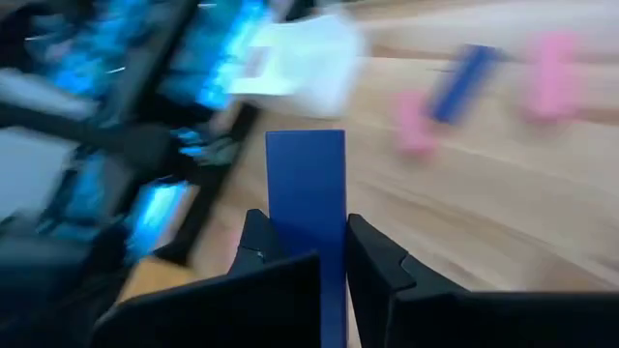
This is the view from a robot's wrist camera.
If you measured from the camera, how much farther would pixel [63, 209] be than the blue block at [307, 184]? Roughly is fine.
2544 millimeters
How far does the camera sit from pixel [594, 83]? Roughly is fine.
227 millimeters
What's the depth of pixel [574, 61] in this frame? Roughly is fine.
241 millimeters
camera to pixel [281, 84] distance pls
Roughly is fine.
539 millimeters
